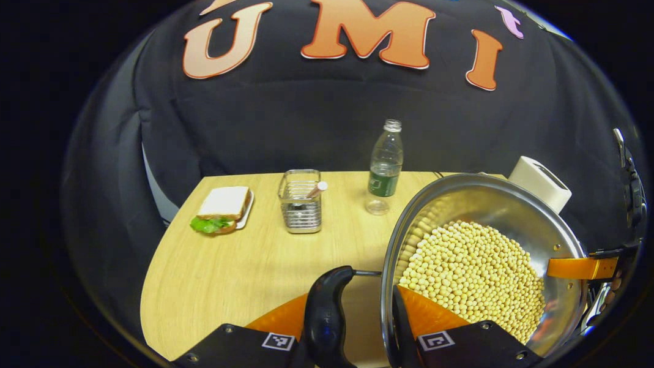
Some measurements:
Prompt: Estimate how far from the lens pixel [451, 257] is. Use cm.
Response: About 15.7 cm

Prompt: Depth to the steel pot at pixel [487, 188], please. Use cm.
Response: About 16.5 cm

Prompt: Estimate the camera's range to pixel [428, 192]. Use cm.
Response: About 15.1 cm

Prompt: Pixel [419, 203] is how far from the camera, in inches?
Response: About 5.7 in

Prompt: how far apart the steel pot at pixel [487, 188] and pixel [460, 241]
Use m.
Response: About 0.076 m

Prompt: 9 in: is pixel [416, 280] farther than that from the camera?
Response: Nope

